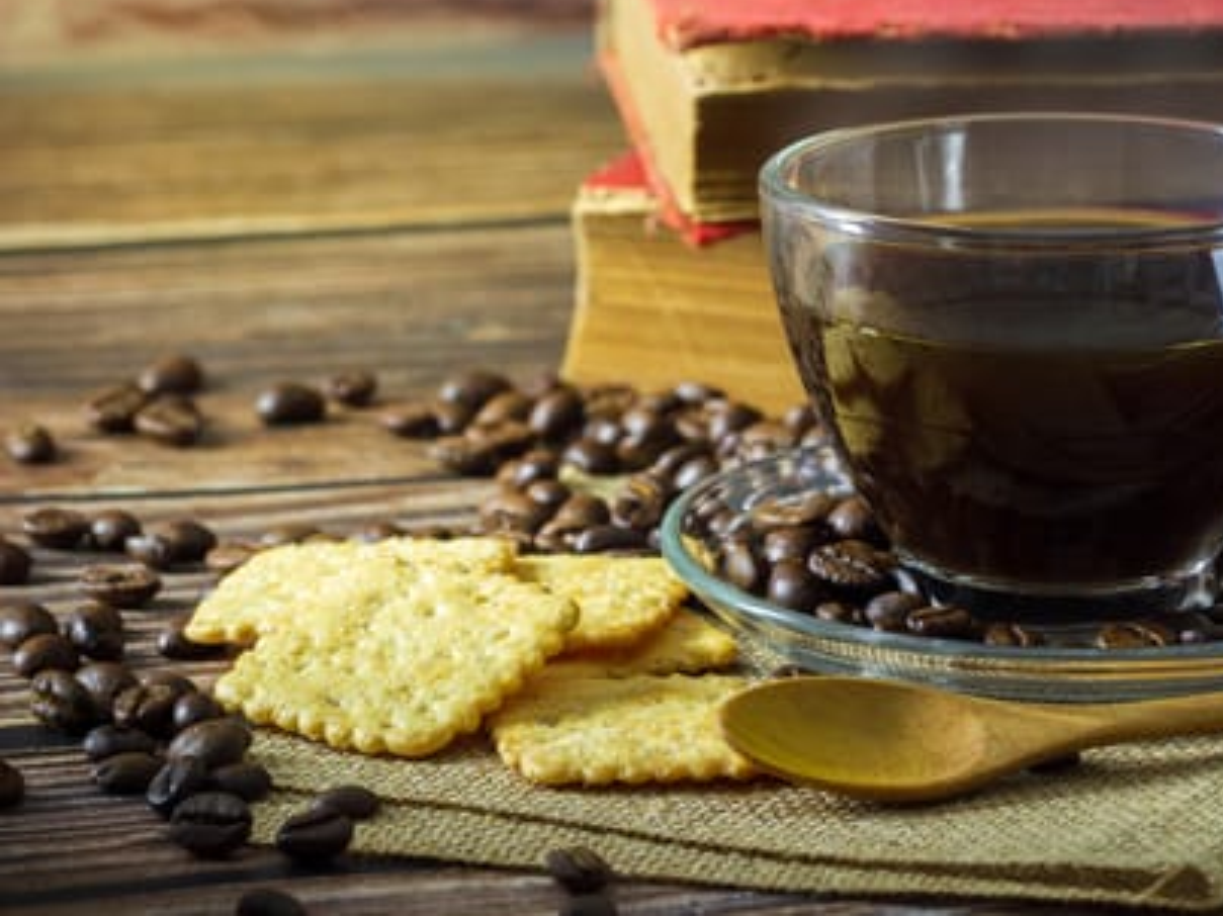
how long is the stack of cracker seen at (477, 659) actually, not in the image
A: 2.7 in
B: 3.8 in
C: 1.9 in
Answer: B
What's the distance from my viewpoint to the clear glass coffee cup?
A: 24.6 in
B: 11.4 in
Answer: A
